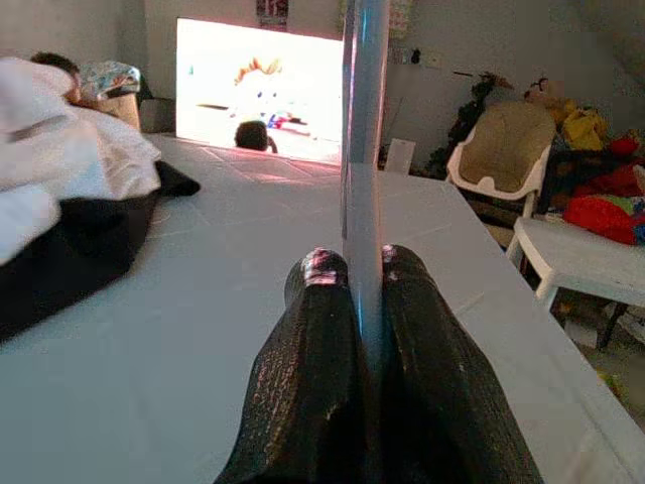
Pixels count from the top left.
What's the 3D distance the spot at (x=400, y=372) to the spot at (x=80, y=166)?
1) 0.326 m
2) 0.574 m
1
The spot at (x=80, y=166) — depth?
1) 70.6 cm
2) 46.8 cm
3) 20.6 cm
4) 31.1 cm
4
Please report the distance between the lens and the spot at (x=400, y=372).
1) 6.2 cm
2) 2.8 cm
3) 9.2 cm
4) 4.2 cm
1
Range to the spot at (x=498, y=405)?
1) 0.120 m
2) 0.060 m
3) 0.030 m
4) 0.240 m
2
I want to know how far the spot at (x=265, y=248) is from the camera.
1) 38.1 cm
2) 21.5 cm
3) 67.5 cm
1
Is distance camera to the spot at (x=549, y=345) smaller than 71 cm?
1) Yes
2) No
1
